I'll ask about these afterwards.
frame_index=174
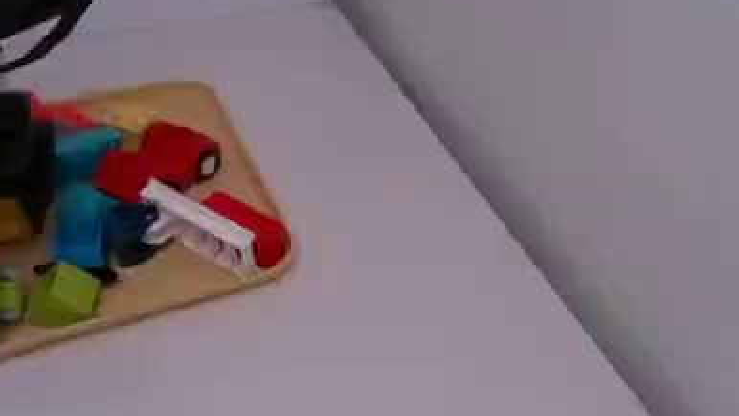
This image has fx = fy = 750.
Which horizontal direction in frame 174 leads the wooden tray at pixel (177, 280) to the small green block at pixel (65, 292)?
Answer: left
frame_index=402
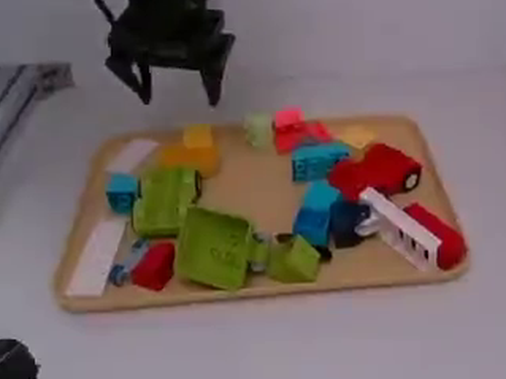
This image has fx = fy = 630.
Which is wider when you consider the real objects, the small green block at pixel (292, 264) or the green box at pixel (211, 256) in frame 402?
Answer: the green box
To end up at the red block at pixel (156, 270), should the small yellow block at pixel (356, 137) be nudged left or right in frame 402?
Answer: left
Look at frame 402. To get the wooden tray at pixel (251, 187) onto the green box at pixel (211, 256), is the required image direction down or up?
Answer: down
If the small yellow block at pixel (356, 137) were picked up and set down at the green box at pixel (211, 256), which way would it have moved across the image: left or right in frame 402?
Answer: left
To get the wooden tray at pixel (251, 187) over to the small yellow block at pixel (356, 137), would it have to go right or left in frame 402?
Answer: right
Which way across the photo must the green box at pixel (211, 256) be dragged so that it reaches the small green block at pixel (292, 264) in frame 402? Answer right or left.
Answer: right
